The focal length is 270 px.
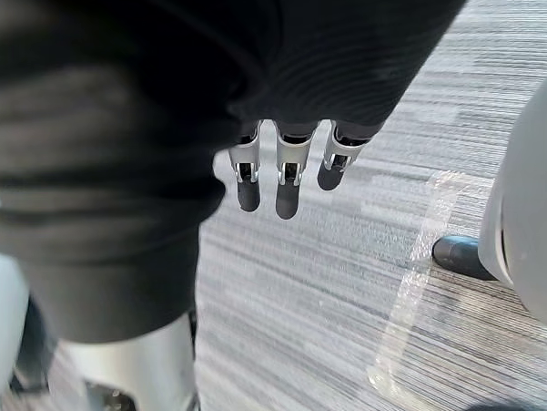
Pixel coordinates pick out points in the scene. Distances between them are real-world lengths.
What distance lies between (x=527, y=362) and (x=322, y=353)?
0.317 m

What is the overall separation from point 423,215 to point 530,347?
243 millimetres

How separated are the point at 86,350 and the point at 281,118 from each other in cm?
7.3

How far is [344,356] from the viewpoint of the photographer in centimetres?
51.2

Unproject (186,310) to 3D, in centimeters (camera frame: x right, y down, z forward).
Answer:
(-2.2, 2.6, 6.7)

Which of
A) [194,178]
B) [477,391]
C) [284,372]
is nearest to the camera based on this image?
[194,178]

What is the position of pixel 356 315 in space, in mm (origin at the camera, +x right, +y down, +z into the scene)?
(157, 209, 515)

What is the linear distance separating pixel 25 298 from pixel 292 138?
3.554ft

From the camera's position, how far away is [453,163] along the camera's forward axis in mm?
484

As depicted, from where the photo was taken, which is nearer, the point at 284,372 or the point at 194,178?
the point at 194,178

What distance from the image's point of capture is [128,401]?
2.42 inches

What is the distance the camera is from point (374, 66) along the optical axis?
0.059m

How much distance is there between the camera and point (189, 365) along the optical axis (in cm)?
7.2

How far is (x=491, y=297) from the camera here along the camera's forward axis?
431mm

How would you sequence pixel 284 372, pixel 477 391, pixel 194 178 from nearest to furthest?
pixel 194 178 < pixel 477 391 < pixel 284 372

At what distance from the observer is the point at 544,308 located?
0.169 meters

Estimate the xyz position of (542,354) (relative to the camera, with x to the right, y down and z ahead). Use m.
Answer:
(0.394, 0.217, 0.389)

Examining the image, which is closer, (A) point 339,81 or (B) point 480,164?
(A) point 339,81

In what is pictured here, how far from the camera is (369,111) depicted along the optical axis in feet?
0.261

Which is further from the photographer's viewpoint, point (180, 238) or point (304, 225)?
point (304, 225)

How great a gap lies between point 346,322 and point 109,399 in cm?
52.6

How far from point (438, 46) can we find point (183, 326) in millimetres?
657

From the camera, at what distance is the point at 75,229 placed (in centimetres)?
4.6
